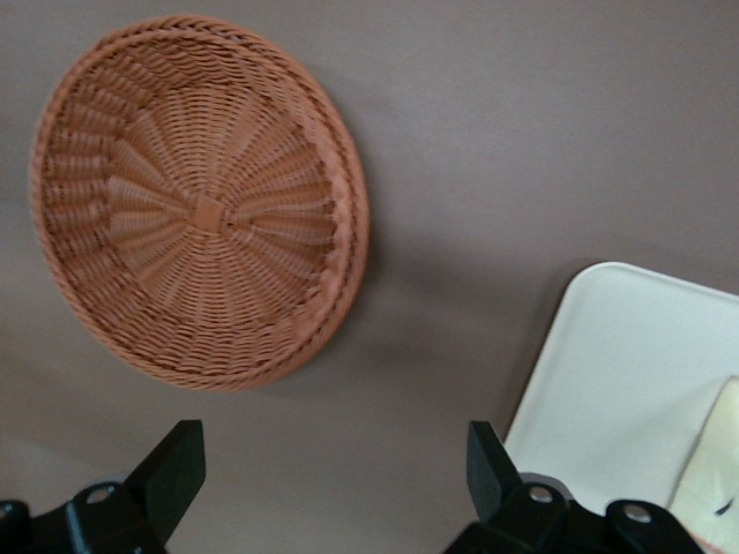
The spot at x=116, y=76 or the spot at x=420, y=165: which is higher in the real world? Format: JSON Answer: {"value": "spot at x=116, y=76"}
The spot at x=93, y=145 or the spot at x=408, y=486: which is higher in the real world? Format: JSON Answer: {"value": "spot at x=93, y=145"}
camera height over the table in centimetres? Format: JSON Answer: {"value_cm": 38}
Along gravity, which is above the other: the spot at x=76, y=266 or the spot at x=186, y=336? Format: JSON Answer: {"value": "spot at x=76, y=266"}
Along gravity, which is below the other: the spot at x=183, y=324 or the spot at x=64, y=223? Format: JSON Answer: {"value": "spot at x=183, y=324"}
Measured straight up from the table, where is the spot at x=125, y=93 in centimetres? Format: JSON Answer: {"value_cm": 3}
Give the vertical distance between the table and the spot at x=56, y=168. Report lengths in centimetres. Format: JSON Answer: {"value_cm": 5}
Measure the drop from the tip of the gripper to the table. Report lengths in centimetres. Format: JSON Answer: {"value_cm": 23}
